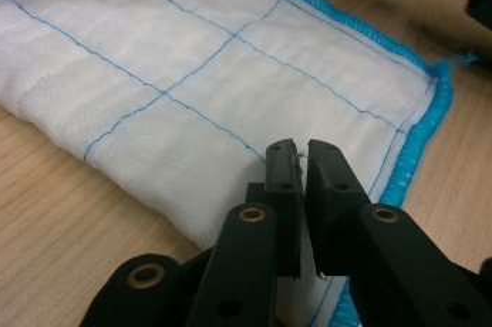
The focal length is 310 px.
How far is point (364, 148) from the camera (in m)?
0.14
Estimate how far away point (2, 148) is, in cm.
11.5
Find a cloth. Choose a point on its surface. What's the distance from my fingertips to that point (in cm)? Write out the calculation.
Where the fingertips would meet: pixel (298, 177), depth: about 11.4 cm
Cloth: pixel (165, 77), depth: about 13.6 cm
Ahead = object depth - fingertip depth = 13.6 - 11.4 = 2.2 cm
Right of the fingertips: about -5.7 cm
Down from the fingertips: about -4.3 cm
Distance = sqrt(ahead^2 + right^2 + down^2) = sqrt(2.2^2 + (-5.7)^2 + (-4.3)^2) = 7.5 cm
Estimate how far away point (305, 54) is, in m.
0.16
